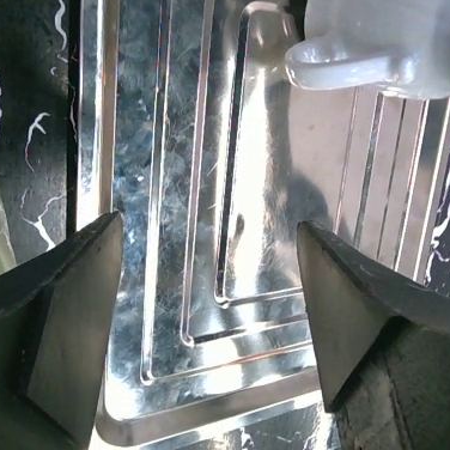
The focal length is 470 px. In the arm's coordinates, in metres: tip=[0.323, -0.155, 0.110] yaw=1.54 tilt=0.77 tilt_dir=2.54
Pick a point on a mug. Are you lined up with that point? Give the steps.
Mug: at (396, 7)
Spot straight below the gripper: (123, 163)
Offset right in the image ≈ 0.108 m
Offset up in the image ≈ 0.075 m
Image right, in the arm's axes = (cos(yaw), sin(yaw)) = (cos(1.54), sin(1.54)) = (0.031, 1.000)
Image up, in the arm's axes = (-sin(yaw), cos(yaw)) = (-1.000, 0.031)
Move = offset right · image right + offset up · image up = 0.108 · (0.031, 1.000) + 0.075 · (-1.000, 0.031) = (-0.072, 0.110) m
New position = tip + move = (0.323, -0.155) + (-0.072, 0.110) = (0.251, -0.045) m
Distance to move = √((-0.072)² + 0.110²) = 0.131 m
Lined up (within 0.02 m)? 0.131 ≥ 0.02, so no
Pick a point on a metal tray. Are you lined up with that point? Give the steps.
Metal tray: at (214, 156)
Spot straight below the gripper: (123, 163)
Offset right in the image ≈ 0.051 m
Offset up in the image ≈ 0.000 m
Image right, in the arm's axes = (cos(yaw), sin(yaw)) = (cos(1.54), sin(1.54)) = (0.031, 1.000)
Image up, in the arm's axes = (-sin(yaw), cos(yaw)) = (-1.000, 0.031)
Move = offset right · image right + offset up · image up = 0.051 · (0.031, 1.000) + 0.000 · (-1.000, 0.031) = (0.002, 0.051) m
New position = tip + move = (0.323, -0.155) + (0.002, 0.051) = (0.325, -0.104) m
Distance to move = √(0.002² + 0.051²) = 0.051 m
Lined up (within 0.02 m)? 0.051 ≥ 0.02, so no
